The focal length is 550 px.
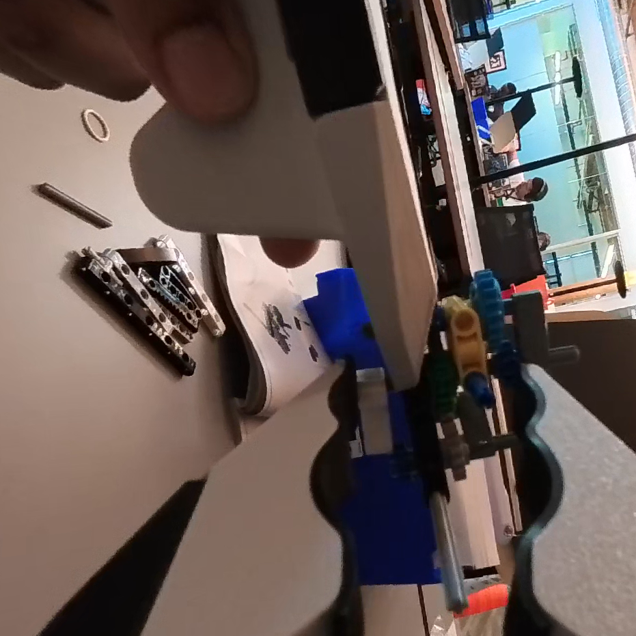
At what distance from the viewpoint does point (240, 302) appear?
419mm

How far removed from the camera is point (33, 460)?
25.3 cm

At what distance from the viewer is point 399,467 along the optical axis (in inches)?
5.77

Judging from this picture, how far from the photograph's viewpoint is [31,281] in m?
0.283

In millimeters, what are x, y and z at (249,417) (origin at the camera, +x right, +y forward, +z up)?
(-45, 403, -73)

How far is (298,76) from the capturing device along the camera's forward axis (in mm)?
109

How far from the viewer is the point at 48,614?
23.3 cm

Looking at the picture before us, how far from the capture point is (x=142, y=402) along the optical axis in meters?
0.319

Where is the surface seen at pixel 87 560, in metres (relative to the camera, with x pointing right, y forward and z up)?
(-0.100, 0.257, -0.110)

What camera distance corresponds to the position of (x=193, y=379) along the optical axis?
0.365 m

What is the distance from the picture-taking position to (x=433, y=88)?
7.220 ft
